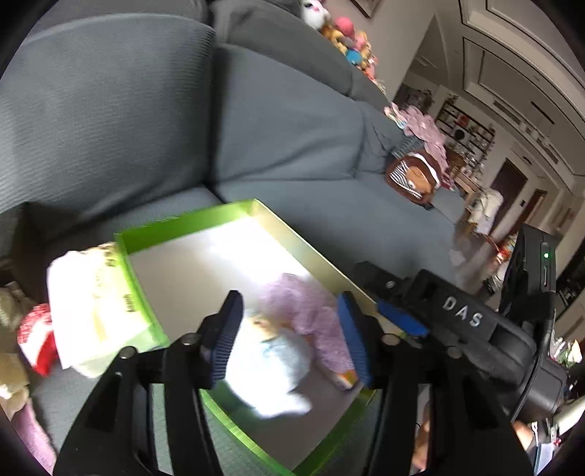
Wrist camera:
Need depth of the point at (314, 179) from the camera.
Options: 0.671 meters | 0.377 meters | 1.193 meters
0.671 meters
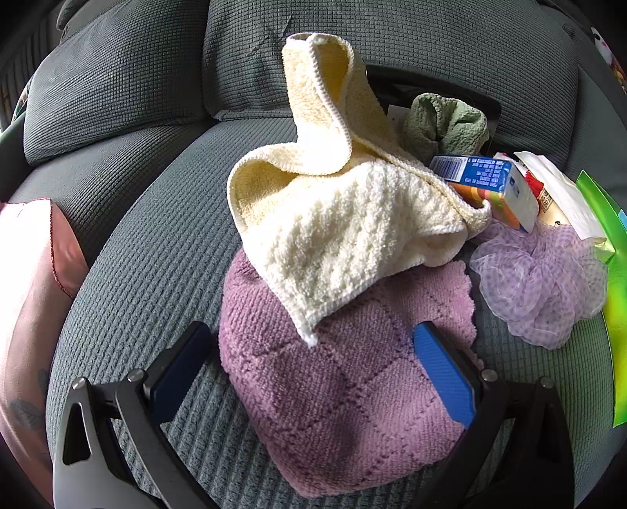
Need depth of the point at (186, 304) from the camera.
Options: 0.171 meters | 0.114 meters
0.114 meters
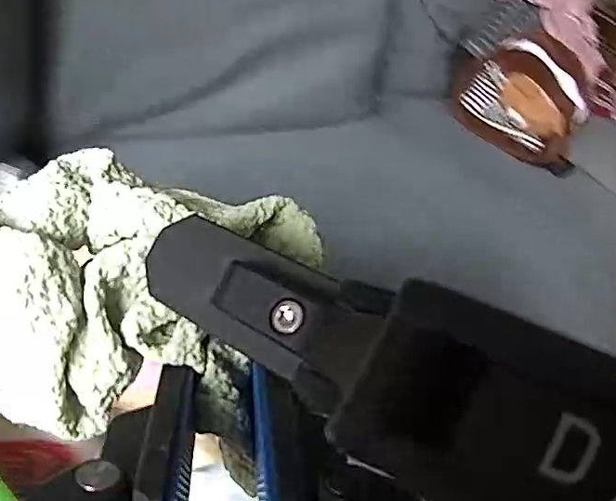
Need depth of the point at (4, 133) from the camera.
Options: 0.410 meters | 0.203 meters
0.410 meters
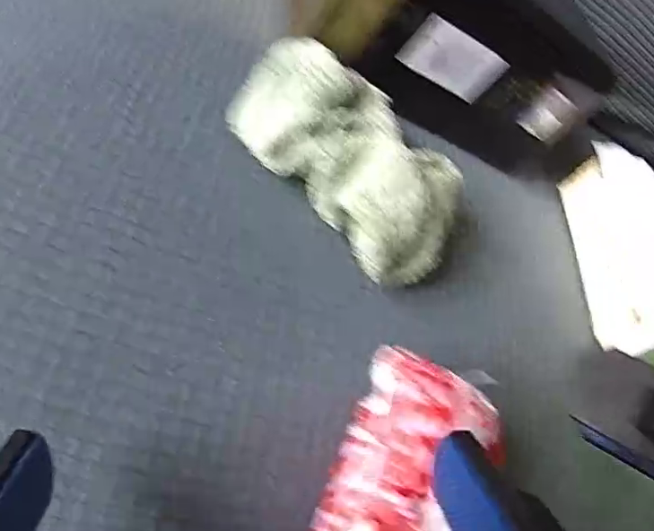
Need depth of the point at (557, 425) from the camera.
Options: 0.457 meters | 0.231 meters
0.231 meters
